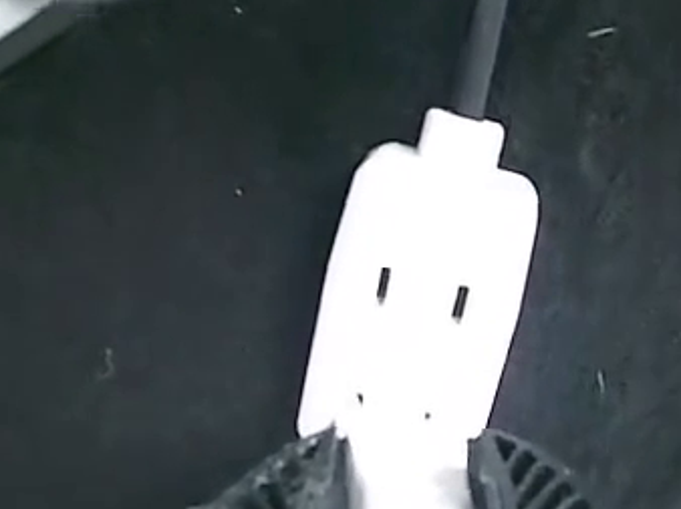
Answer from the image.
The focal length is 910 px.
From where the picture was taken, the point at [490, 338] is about 13 centimeters away.
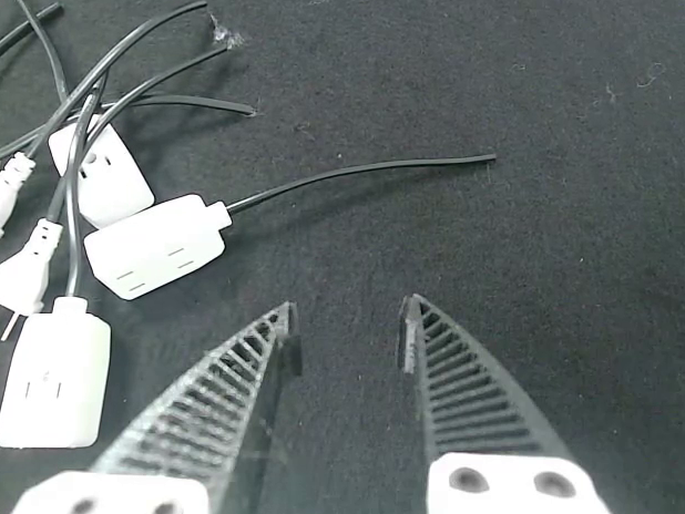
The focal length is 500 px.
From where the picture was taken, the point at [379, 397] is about 20 centimeters away.
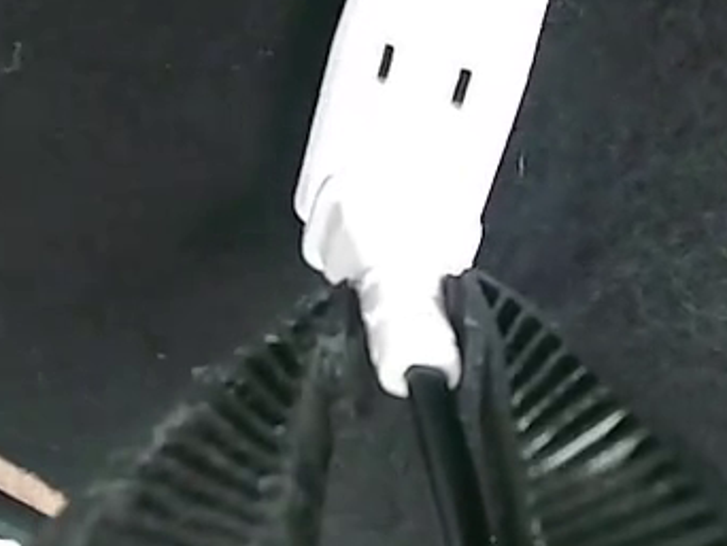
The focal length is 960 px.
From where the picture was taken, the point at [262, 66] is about 16 centimeters away.
